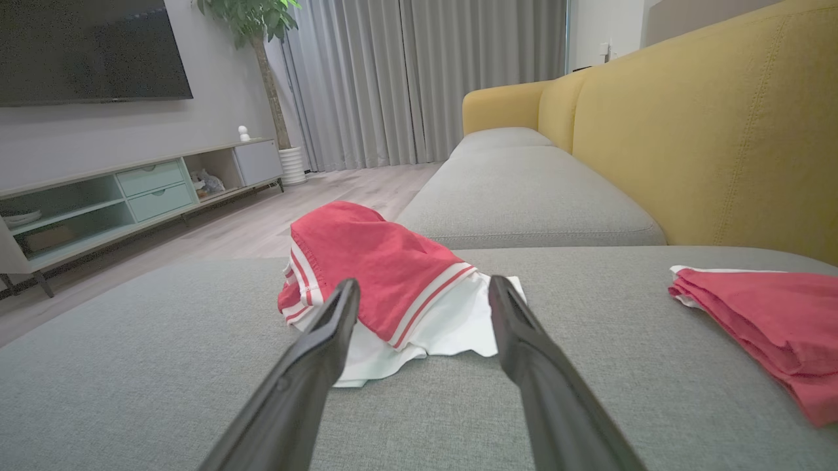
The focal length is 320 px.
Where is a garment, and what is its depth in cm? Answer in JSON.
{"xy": [423, 311], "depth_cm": 28.5}
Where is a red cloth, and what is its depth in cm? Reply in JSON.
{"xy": [347, 244], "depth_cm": 28.3}
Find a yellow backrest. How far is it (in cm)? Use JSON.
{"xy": [705, 125], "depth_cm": 51.6}
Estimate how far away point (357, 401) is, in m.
0.24
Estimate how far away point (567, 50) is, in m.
2.96
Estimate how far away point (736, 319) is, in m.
0.24
